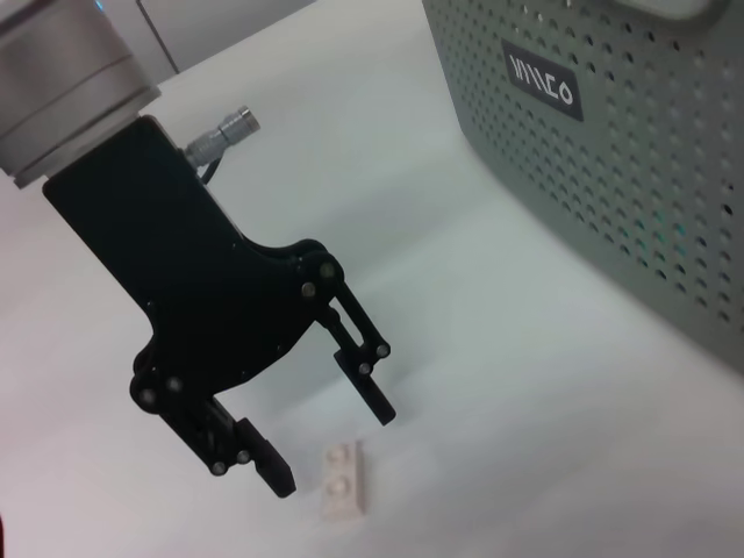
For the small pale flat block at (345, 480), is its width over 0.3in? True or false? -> True
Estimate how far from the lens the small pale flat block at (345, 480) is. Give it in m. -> 0.303
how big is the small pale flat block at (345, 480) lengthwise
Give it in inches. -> 1.3
